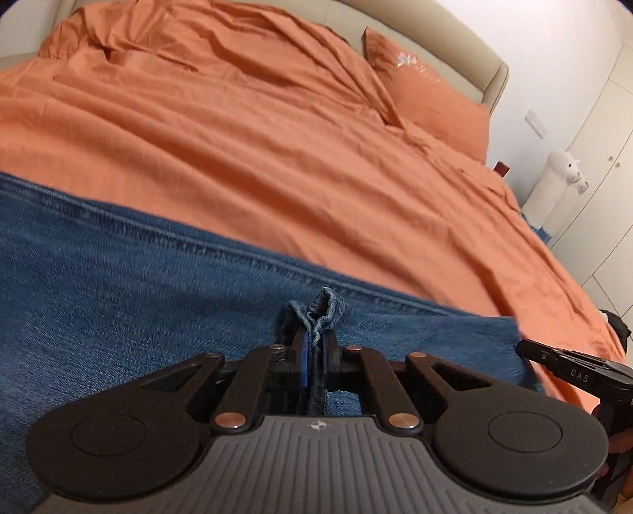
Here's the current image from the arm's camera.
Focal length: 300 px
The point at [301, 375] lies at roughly 9.8 cm from the camera.
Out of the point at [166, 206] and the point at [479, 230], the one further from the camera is the point at [479, 230].
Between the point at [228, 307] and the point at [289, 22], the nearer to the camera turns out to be the point at [228, 307].
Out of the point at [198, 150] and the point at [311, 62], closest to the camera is the point at [198, 150].
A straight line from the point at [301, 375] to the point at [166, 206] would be 15.6 cm long.
